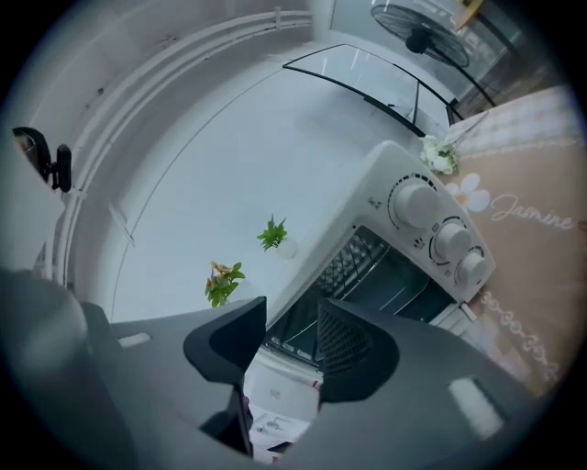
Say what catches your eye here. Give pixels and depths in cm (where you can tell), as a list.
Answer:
- rack (353,261): 39.4 cm
- knobs (453,240)

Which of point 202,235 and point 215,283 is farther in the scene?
point 202,235

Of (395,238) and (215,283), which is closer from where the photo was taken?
(395,238)

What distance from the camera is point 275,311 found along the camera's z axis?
0.179 meters

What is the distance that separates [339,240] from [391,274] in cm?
22.0

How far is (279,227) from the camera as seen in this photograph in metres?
0.333

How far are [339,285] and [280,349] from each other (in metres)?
0.263

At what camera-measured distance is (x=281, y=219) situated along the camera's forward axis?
0.745 meters

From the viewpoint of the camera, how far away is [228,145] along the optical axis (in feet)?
2.676

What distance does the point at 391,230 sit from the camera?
114 millimetres

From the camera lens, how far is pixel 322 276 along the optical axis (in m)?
0.436

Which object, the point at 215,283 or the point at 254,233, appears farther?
the point at 254,233

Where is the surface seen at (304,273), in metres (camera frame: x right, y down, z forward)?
(0.014, 0.046, 0.149)

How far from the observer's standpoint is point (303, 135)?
823 millimetres

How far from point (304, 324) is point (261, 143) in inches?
38.89

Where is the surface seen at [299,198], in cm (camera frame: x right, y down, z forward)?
(4.3, -18.3, 76.1)

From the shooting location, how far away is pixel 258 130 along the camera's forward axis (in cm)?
83.1

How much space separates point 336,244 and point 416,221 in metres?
0.075
